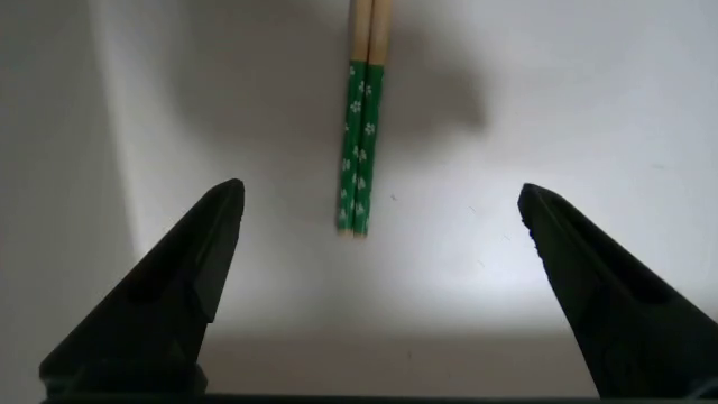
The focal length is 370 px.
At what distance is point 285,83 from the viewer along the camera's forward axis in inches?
5.81

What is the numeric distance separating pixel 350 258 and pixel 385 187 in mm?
40

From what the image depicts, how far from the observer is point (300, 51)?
5.63 inches

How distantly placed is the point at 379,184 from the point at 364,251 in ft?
0.114

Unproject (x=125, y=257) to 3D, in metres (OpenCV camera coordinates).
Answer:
(-0.105, 0.025, 0.163)

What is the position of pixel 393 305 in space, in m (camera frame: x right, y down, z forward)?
(0.018, 0.053, 0.187)

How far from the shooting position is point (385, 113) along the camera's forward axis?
152 mm

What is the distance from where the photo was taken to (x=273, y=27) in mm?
140

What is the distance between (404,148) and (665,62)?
0.107 m

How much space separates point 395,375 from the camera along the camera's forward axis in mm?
203

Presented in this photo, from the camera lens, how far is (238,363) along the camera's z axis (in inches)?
7.91

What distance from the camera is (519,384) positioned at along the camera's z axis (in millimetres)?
206

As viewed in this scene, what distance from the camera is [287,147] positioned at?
6.20 inches

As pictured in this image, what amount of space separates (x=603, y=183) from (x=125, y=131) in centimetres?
20.9

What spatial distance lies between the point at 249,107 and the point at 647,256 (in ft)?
0.641

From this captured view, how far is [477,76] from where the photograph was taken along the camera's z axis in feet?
0.480

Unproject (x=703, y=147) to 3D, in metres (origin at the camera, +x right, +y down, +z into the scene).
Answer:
(0.147, -0.023, 0.154)

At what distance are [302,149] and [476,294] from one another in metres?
0.112
